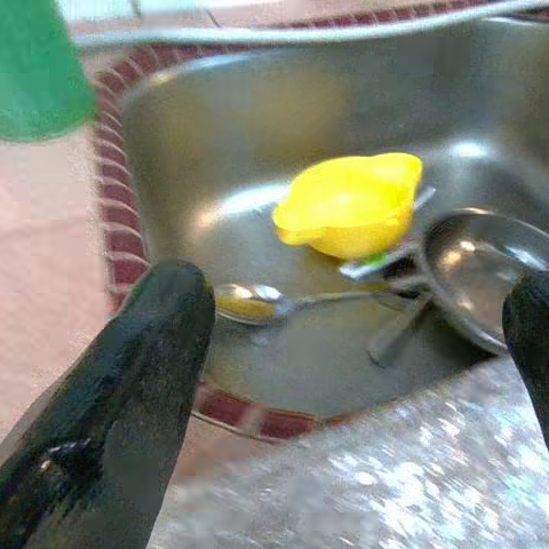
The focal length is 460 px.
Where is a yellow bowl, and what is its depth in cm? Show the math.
Location: (348, 206)
Opposite edges: (272, 214), (412, 202)
Apparent size = √((412 - 272)² + (214 - 202)²) = 141 px
True size ≈ 11.7 cm
Distance = focal length · true size / apparent size = 460 · 11.7 / 141 = 38.2 cm
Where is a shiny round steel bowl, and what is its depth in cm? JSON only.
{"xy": [475, 254], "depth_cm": 37.9}
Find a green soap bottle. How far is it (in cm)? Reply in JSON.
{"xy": [22, 79], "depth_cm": 23.1}
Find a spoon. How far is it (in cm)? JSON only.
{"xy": [256, 303], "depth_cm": 34.9}
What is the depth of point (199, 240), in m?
0.386
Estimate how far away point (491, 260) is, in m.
0.376
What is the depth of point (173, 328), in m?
0.078
